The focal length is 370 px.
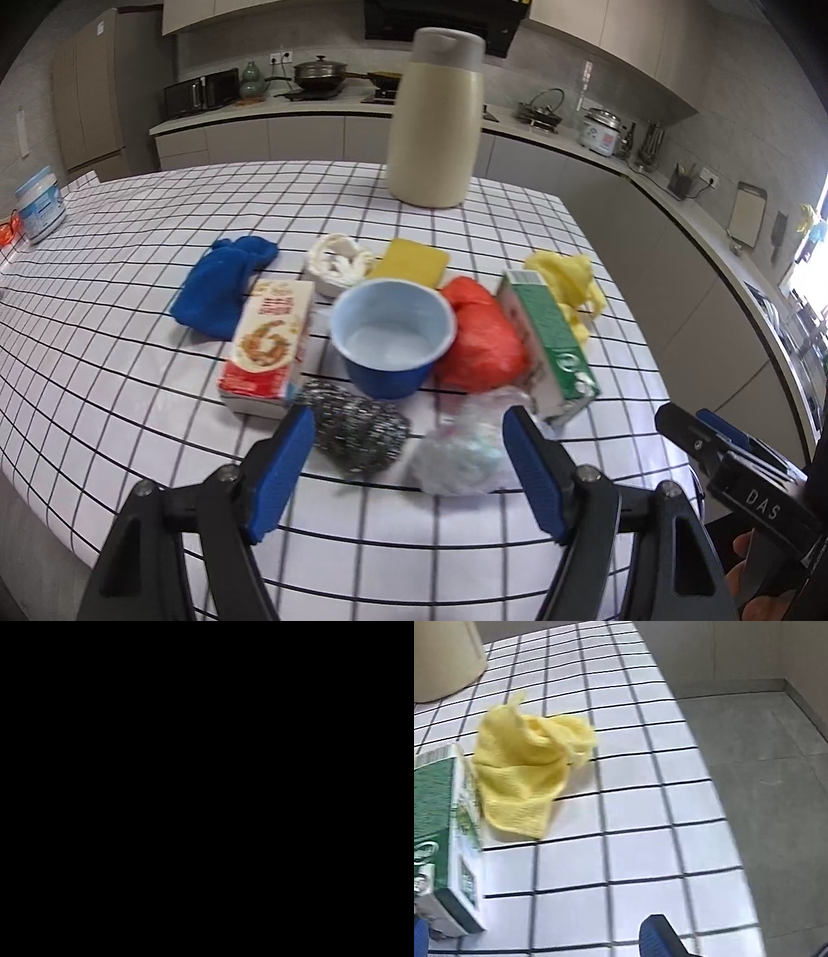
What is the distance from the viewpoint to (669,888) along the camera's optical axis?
0.206m

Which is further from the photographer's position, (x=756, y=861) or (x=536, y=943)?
(x=756, y=861)

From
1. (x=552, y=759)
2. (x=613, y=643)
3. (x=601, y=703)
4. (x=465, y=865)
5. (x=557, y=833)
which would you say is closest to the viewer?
(x=465, y=865)

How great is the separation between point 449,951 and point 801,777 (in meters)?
1.566

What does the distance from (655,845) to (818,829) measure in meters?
1.288

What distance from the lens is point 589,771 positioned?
0.930 ft

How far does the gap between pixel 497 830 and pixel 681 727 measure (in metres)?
0.176

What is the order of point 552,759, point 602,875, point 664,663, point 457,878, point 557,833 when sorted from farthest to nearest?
1. point 664,663
2. point 552,759
3. point 557,833
4. point 602,875
5. point 457,878

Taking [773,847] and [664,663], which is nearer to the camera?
[773,847]

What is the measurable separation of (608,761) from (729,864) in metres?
0.126

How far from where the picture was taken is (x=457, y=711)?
38.6 cm

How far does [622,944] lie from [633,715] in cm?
21.1

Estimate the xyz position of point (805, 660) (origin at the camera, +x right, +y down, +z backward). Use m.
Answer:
(0.941, -0.632, -1.576)

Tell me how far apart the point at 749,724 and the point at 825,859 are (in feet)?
2.620

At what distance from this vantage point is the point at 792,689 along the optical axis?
70.56 inches

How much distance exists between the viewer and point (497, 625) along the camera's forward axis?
148.0 cm

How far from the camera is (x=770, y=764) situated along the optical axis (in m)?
1.529

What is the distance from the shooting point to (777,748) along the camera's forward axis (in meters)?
1.594

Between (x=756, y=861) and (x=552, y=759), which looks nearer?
(x=552, y=759)

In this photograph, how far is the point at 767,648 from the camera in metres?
1.730

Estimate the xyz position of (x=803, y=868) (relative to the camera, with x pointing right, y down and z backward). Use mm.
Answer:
(663, 255, -1165)

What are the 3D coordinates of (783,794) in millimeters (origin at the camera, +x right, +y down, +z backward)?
(676, 8, -1407)

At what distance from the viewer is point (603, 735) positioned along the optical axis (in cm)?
31.5
